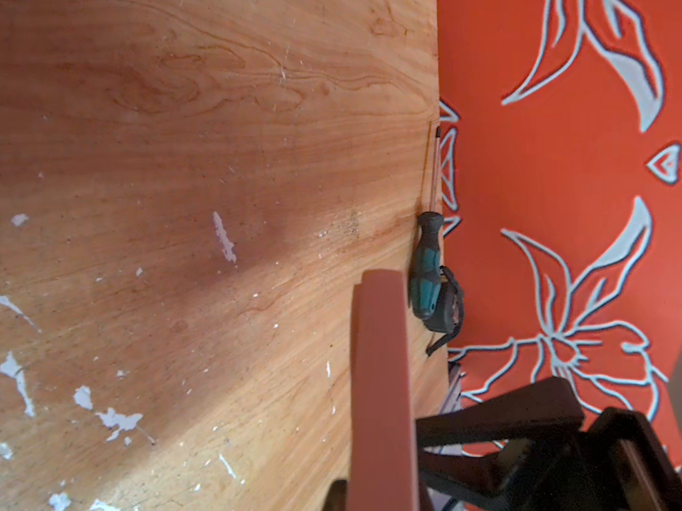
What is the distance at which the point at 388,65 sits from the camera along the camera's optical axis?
0.39 meters

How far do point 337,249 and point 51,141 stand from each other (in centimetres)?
20.1

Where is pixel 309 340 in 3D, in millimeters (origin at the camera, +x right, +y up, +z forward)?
(-21, -55, 300)

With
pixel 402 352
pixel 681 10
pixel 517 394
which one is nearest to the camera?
pixel 402 352

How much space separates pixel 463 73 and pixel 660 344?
420mm

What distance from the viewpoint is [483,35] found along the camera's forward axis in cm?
55.0

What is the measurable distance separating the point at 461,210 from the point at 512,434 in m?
0.50

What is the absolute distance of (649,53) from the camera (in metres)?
0.47

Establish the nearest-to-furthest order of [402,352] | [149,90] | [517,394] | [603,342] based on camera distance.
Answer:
[402,352]
[517,394]
[149,90]
[603,342]

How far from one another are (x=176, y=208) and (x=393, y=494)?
171mm

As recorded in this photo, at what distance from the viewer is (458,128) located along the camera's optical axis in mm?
593

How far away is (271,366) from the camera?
26.5 cm

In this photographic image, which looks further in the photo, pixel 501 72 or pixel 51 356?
pixel 501 72

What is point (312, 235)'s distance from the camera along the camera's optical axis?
299mm

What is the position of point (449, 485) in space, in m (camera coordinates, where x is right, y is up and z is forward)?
(0.045, -0.088, 0.173)

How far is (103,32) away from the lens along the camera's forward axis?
0.17 meters

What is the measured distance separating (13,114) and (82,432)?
0.360ft

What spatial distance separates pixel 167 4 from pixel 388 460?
0.20 metres

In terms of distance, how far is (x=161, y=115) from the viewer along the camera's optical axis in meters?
0.19

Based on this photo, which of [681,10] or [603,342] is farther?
[603,342]

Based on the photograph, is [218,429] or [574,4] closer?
[218,429]

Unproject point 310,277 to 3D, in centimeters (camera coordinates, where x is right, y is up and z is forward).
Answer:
(-2.0, -1.4, 29.9)

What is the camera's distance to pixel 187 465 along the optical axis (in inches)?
8.45
